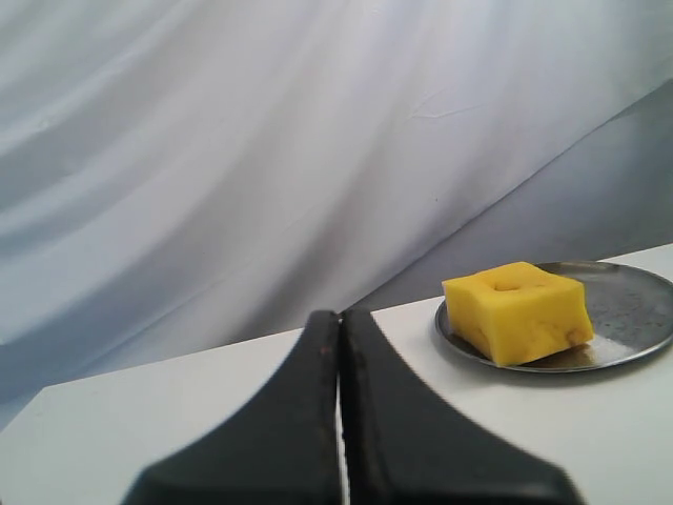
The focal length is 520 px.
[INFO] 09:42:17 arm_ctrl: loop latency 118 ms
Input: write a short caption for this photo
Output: yellow block on a round metal dish
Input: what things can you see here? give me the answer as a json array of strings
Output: ["yellow block", "round grey metal dish", "white tabletop", "white curtain", "dark gripper"]
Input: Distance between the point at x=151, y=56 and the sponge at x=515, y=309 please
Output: about 50.8cm
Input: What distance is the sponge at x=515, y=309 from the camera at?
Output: about 33.5cm
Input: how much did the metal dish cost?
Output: can't tell from a photo
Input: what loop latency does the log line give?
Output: 118 ms
